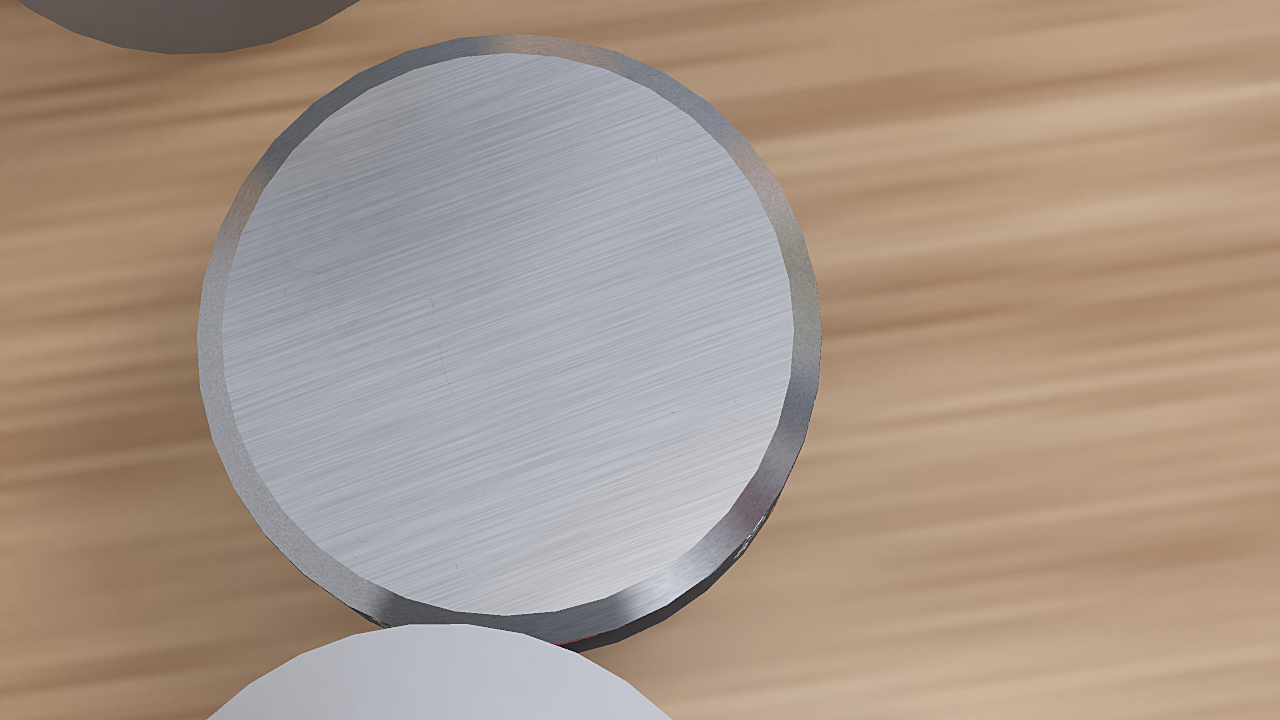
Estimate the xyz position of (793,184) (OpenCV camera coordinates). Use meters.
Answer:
(0.023, -0.026, 0.388)

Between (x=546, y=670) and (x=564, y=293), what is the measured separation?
9.2 cm

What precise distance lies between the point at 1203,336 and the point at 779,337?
74mm

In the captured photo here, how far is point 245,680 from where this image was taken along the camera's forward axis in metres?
0.38

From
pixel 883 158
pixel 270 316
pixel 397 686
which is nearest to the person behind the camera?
pixel 397 686

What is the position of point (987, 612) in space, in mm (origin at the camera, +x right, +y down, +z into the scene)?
(51, 37, 377)

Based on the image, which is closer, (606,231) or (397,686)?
(397,686)

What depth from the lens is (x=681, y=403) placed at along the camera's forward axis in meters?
0.35

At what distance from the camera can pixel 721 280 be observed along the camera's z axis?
0.35 metres

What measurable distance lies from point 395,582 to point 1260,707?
0.419 feet

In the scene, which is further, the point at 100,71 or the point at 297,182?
the point at 100,71

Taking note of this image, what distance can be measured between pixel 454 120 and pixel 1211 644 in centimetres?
13.3

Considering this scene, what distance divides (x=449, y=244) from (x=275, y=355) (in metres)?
0.03

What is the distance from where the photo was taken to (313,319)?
0.35 metres

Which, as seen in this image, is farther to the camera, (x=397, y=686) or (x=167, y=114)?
(x=167, y=114)

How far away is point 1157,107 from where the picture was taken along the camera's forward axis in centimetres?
39.0

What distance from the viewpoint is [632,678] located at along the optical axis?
14.79 inches

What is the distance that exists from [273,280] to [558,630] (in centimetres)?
6.1

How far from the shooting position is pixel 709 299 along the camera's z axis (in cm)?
35.0

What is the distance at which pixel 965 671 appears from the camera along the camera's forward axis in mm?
376

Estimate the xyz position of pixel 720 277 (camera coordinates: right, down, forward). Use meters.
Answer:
(0.011, -0.011, 0.350)

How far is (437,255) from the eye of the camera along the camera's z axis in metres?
0.35

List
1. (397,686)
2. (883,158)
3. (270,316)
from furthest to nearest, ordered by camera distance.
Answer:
(883,158) → (270,316) → (397,686)
